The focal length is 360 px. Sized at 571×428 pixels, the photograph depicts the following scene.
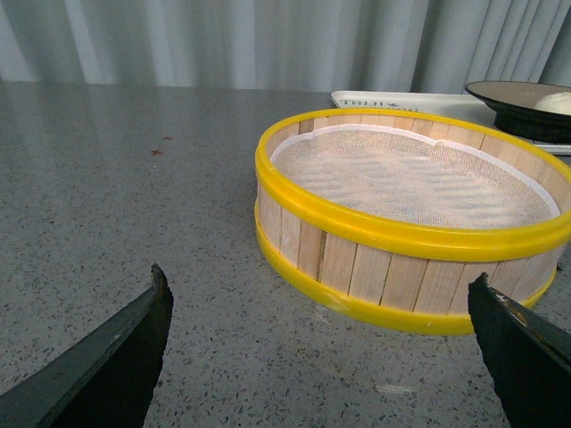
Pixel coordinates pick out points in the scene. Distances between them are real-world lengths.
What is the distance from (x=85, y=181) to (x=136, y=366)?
0.311 meters

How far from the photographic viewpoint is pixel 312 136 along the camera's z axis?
331 mm

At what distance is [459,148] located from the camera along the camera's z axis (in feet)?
1.078

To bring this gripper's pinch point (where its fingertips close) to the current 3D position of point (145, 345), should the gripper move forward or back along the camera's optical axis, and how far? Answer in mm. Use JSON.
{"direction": "back", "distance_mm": 19}

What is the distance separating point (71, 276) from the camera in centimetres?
22.4

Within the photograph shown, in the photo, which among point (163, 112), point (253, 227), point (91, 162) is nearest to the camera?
point (253, 227)

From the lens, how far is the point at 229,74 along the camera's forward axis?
0.694 m

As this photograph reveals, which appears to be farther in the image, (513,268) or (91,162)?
(91,162)

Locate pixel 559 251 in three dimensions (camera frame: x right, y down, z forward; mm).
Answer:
(151, 18, 194)

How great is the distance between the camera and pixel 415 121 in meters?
0.342

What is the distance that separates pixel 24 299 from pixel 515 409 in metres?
0.241

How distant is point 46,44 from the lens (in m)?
0.669

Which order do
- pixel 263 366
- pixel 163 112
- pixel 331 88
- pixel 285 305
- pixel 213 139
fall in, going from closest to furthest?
pixel 263 366, pixel 285 305, pixel 213 139, pixel 163 112, pixel 331 88

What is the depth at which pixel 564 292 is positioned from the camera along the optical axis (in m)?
0.231

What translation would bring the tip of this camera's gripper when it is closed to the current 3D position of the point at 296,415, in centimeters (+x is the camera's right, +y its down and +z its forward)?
(-0.4, 6.5, 5.4)

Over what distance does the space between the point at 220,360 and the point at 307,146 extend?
0.683ft

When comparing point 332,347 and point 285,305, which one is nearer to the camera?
point 332,347

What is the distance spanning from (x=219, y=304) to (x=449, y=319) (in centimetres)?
12.8

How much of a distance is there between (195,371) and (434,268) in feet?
0.415

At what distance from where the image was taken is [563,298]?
227 mm

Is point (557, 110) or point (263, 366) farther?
point (557, 110)

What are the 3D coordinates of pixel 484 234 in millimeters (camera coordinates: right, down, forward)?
(94, 7, 167)

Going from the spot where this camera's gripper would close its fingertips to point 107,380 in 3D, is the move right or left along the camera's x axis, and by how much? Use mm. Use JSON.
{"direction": "left", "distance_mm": 44}

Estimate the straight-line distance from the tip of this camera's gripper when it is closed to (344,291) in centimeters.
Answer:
10.3

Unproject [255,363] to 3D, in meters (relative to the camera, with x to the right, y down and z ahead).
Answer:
(-0.015, 0.072, 0.177)

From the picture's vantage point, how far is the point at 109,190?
1.064 feet

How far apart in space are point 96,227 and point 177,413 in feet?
0.563
